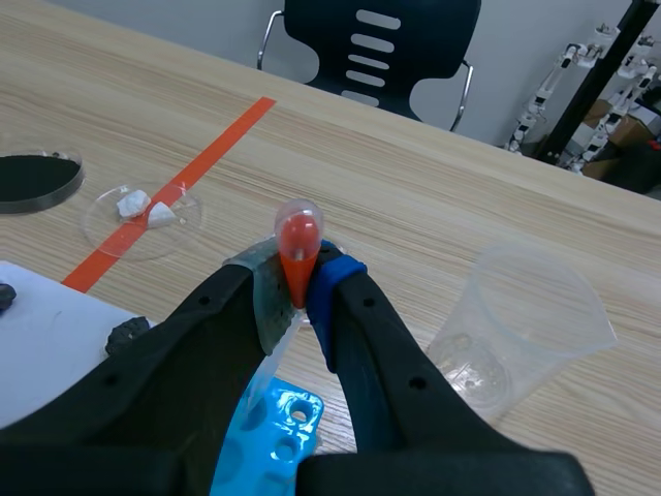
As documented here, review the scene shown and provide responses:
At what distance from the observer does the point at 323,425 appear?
24.5cm

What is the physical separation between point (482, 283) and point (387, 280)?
0.108 meters

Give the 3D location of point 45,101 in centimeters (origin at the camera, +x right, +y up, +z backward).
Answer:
(-30.0, 14.9, -41.1)

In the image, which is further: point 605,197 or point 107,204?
point 605,197

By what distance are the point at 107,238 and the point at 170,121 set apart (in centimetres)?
17.2

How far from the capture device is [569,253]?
393 millimetres

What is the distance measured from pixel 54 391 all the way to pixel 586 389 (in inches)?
13.85

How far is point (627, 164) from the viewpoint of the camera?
67.94 inches

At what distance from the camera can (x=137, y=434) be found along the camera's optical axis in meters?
0.059

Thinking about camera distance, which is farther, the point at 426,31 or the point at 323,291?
the point at 426,31

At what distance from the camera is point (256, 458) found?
0.526 feet

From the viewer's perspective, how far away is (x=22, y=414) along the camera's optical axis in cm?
21.9

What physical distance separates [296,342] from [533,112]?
1613mm

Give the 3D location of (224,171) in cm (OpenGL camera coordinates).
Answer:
(-10.8, 7.2, -38.7)

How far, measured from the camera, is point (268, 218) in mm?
355

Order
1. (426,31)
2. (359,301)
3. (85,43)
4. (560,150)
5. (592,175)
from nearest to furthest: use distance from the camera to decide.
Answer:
1. (359,301)
2. (85,43)
3. (426,31)
4. (560,150)
5. (592,175)

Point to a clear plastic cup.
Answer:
(525,322)

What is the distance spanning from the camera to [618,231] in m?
0.431
